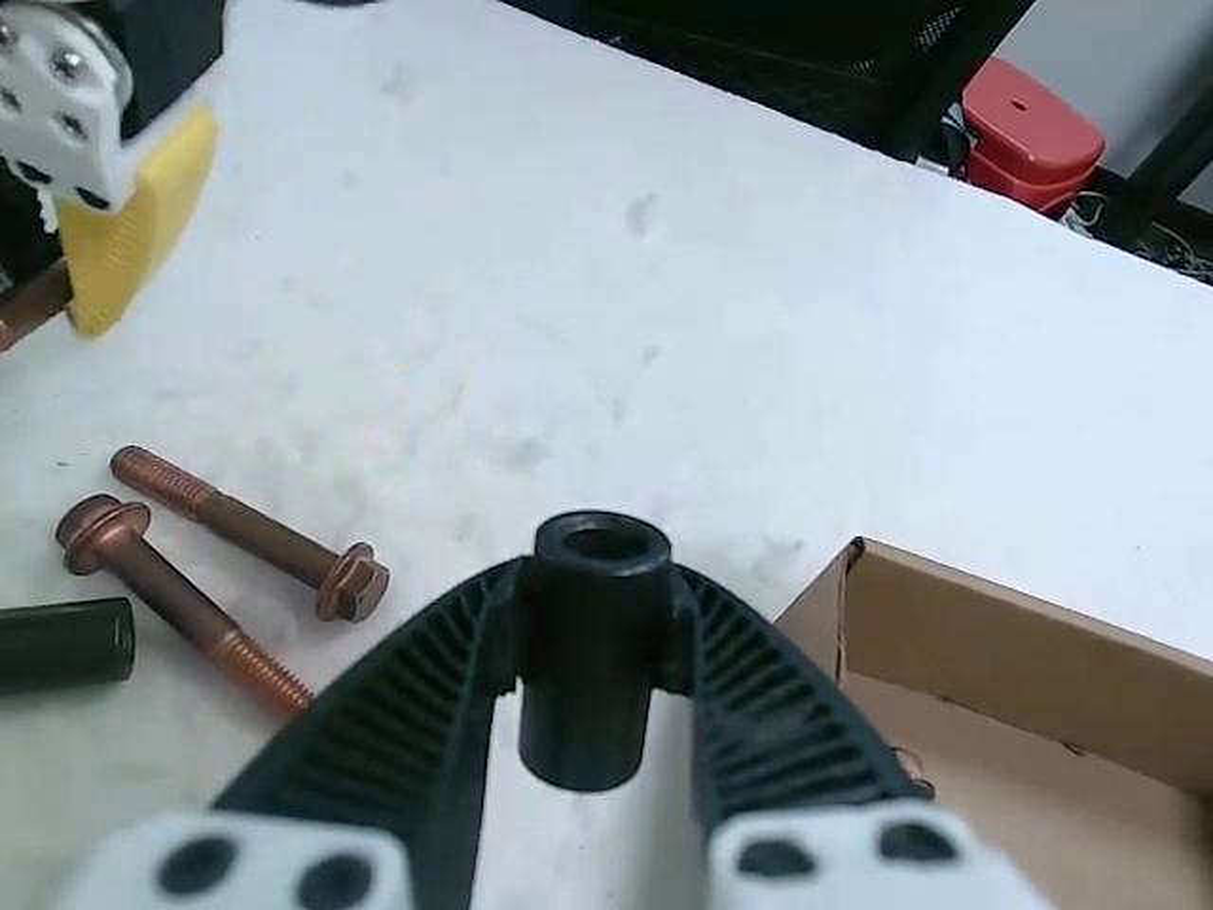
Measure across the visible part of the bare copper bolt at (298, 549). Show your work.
Real size ~ 6.5 cm
Opposite edges: (171, 462), (377, 604)
Size in pixels = sqrt((377 - 171)**2 + (604 - 462)**2) = 250 px
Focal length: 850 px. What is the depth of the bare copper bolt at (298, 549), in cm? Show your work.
Distance from the camera = focal length * real size / size in pixels = 850 * 6.5 / 250 = 22.1 cm
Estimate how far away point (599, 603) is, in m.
0.119
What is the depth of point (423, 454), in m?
0.256
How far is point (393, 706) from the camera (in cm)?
9.6
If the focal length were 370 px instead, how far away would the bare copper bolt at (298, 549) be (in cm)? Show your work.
Distance from the camera = focal length * real size / size in pixels = 370 * 6.5 / 250 = 9.6 cm
